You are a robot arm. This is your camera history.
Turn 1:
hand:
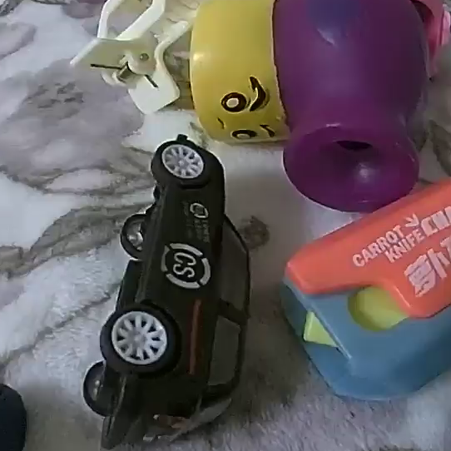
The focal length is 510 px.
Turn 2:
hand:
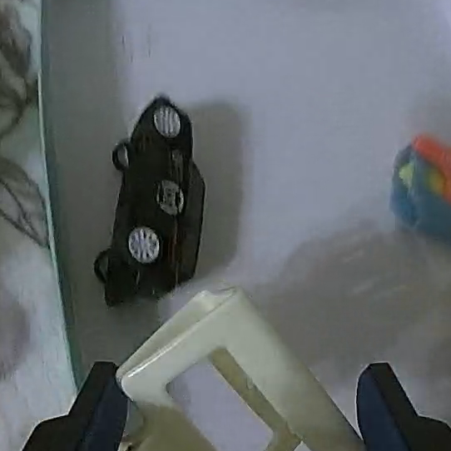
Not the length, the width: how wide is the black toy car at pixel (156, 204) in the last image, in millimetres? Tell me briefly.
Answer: About 28 mm across.
